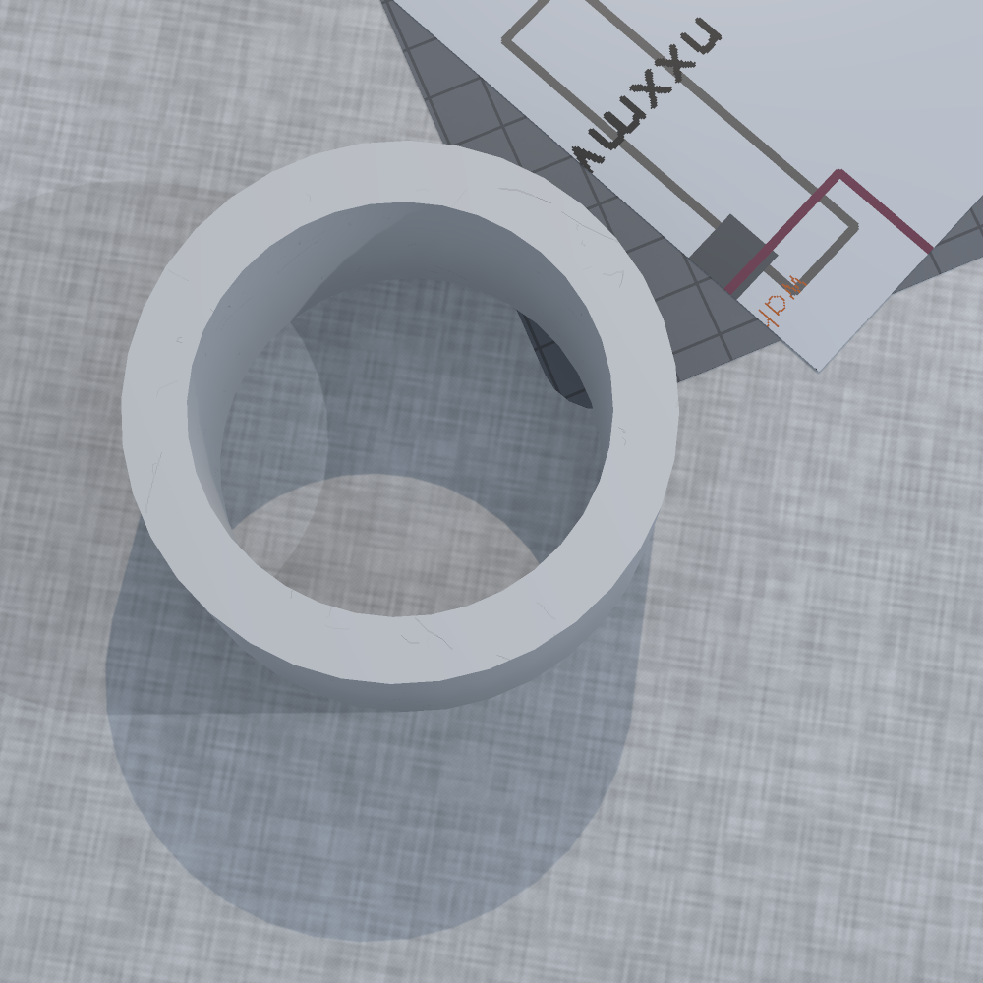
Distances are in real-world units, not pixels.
Input: Next, the distance between pixel (318, 818) and pixel (222, 378).
Output: Pixel (318, 818) and pixel (222, 378) are 3.4 inches apart.
Input: How far away from the viewer does pixel (89, 732) sit?
Output: Pixel (89, 732) lies at roughly 17.2 inches from the camera.
Input: Distance of pixel (882, 154) from the lens?
Output: Pixel (882, 154) appears at a camera distance of 18.1 inches.
Input: In this picture, how far from the camera is pixel (318, 818)?
Output: The camera's distance to pixel (318, 818) comes out to 17.1 inches.
